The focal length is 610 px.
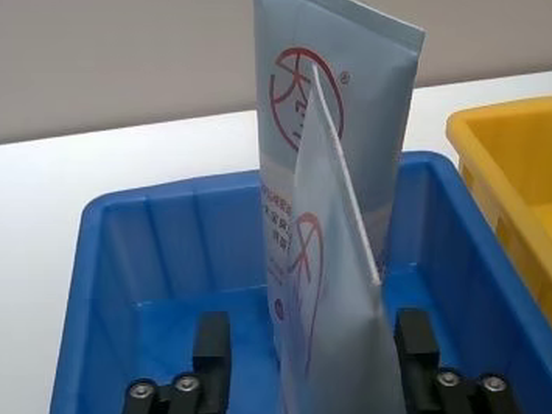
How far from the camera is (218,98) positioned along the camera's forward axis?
484mm

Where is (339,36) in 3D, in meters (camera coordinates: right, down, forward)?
(0.020, -0.053, 0.195)

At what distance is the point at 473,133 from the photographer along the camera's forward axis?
13.59 inches

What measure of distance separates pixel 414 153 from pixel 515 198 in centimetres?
5.8

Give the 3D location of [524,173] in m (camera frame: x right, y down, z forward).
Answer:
(0.148, -0.020, 0.363)

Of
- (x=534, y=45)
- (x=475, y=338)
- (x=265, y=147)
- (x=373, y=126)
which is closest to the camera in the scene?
(x=373, y=126)

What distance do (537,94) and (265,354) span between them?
35.3 cm

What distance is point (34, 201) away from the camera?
411 millimetres

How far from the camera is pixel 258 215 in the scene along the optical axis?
0.321 meters

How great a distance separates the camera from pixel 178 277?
33.4 centimetres

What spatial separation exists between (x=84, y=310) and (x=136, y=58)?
24.5cm

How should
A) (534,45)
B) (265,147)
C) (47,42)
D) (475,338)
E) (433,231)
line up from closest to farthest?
(265,147) → (475,338) → (433,231) → (47,42) → (534,45)

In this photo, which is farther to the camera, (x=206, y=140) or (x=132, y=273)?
(x=206, y=140)

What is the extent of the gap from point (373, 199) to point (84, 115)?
31.9 centimetres

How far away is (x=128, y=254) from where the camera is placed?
1.060 ft

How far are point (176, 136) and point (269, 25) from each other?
257 mm

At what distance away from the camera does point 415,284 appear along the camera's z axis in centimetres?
33.3

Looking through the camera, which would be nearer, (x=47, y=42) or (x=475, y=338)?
(x=475, y=338)

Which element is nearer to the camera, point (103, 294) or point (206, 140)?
point (103, 294)

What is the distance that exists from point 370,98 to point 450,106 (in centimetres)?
33.5

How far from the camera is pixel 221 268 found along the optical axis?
33.3cm

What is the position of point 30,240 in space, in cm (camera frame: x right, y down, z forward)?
(-15.2, 2.1, 38.1)

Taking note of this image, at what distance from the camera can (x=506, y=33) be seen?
51.2 centimetres
